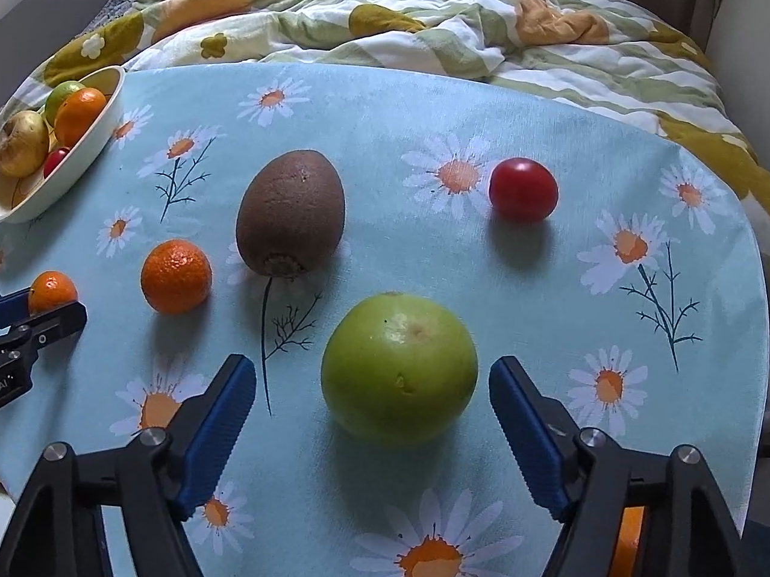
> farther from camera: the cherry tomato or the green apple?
The cherry tomato
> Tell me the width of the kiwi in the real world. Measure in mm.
48 millimeters
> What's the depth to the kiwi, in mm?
146 millimeters
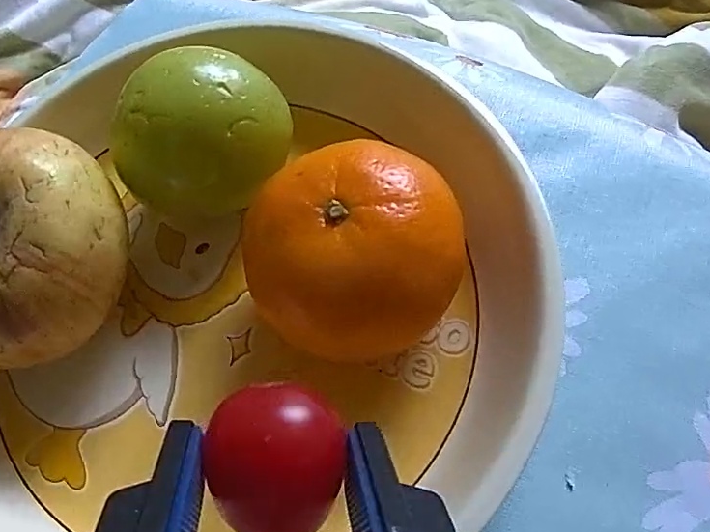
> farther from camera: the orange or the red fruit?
The orange
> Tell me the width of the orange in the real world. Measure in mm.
58 millimeters
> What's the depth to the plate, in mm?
139 millimeters
